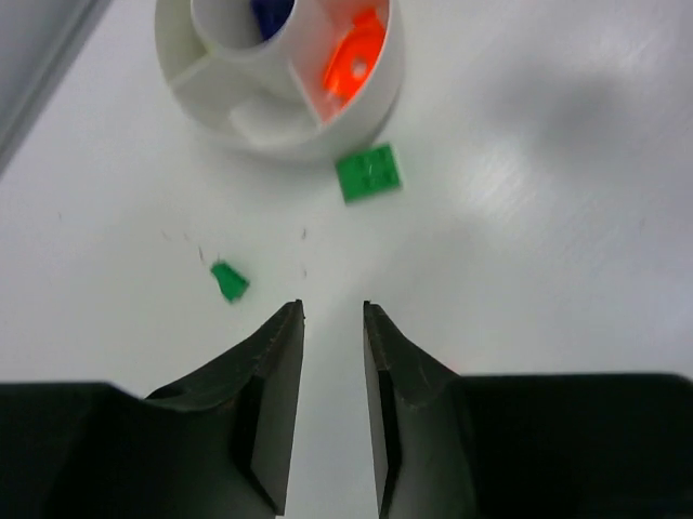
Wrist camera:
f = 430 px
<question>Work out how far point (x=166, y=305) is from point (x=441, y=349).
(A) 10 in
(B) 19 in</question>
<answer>A</answer>
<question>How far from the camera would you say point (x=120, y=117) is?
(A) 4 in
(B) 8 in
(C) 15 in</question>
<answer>C</answer>
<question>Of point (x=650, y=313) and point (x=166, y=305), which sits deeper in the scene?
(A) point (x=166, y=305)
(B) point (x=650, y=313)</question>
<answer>A</answer>
